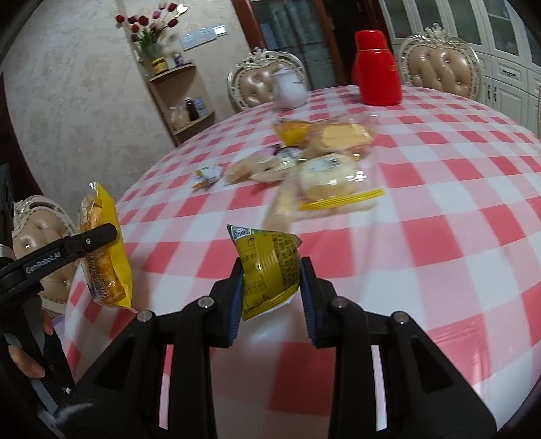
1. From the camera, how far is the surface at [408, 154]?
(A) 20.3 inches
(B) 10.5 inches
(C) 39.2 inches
(B) 10.5 inches
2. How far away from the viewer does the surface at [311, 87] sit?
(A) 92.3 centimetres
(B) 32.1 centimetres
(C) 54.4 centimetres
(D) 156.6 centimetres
(D) 156.6 centimetres
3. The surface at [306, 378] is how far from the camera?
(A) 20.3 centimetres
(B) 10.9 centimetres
(B) 10.9 centimetres
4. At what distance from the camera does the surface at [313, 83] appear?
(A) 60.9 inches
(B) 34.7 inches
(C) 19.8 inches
(A) 60.9 inches
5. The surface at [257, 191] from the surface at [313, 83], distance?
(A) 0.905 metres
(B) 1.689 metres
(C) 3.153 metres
(B) 1.689 metres
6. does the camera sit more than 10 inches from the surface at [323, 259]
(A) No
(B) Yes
(A) No
